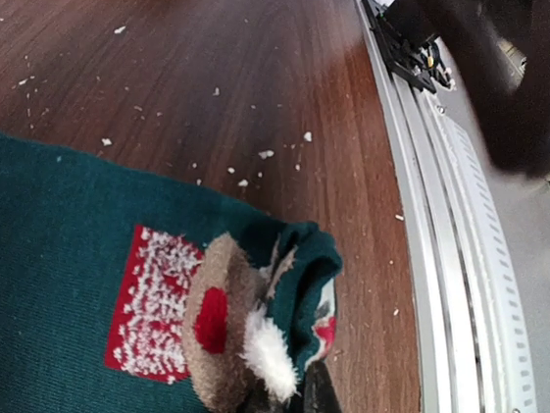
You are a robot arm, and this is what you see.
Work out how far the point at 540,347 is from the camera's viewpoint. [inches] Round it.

Roughly 8 in.

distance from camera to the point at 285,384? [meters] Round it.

Roughly 0.07 m.

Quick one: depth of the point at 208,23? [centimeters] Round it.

Roughly 18 cm.

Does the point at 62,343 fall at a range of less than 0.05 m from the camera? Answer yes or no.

No.

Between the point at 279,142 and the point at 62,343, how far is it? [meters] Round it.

Roughly 0.13 m.

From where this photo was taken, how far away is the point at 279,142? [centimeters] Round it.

Roughly 16 cm.

